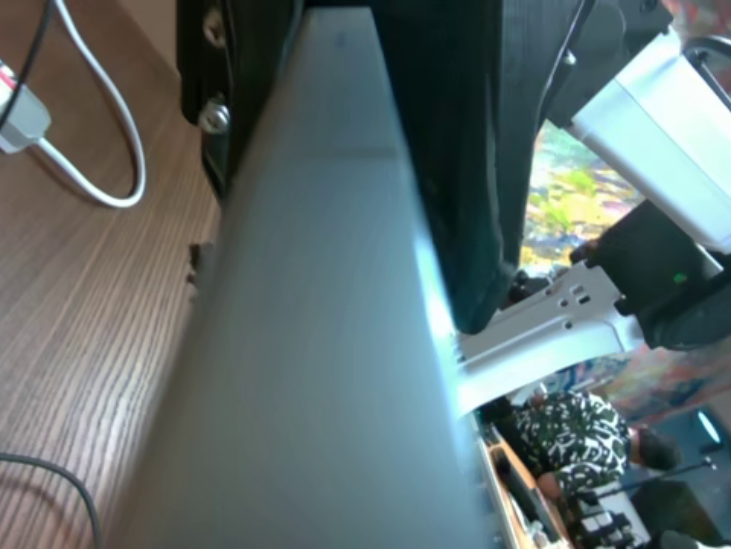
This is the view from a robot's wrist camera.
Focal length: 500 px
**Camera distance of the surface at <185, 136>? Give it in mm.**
about 681 mm

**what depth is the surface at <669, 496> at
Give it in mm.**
about 3704 mm

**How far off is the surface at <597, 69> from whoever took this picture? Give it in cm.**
about 20.9 cm

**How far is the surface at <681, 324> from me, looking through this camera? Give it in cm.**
about 34.4 cm

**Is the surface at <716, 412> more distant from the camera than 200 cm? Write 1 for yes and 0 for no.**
1

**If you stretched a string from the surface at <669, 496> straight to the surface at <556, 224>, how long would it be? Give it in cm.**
about 234.0 cm

